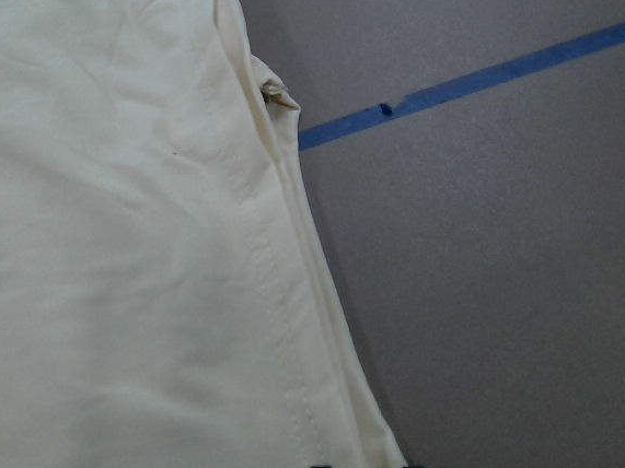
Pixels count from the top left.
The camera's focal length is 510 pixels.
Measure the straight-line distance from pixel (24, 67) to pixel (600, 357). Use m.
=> 0.287 metres.
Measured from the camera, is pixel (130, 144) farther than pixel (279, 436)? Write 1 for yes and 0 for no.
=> 1
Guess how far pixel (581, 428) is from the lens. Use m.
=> 0.155 metres.
